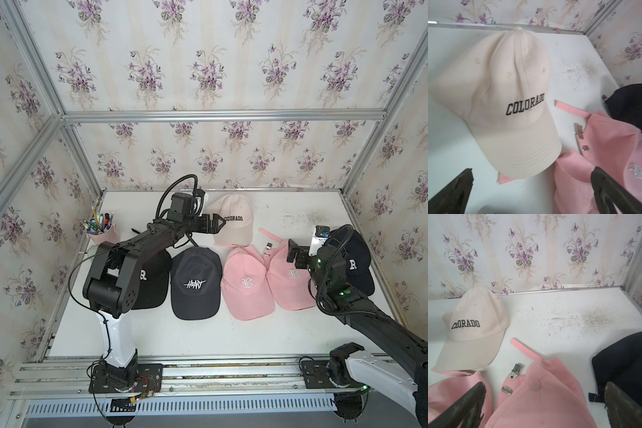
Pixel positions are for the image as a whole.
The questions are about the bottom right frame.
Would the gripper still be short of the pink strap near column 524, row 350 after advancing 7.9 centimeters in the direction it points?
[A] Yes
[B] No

A

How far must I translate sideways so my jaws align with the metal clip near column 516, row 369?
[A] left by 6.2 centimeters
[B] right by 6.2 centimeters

A

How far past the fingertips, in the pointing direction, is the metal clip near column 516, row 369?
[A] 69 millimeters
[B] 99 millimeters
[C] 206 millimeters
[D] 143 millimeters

D

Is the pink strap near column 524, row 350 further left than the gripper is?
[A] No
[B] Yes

B

